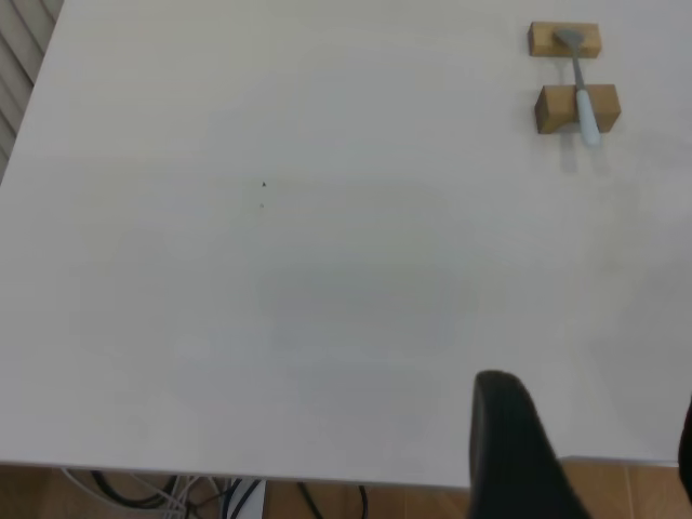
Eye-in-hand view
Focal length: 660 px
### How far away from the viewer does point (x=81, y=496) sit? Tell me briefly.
It's 128.8 centimetres away.

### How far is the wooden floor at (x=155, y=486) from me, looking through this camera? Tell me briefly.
125.1 centimetres, roughly.

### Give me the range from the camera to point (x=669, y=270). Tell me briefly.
The camera is 52.4 centimetres from point (x=669, y=270).

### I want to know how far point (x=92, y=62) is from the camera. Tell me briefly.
Around 62.3 centimetres.

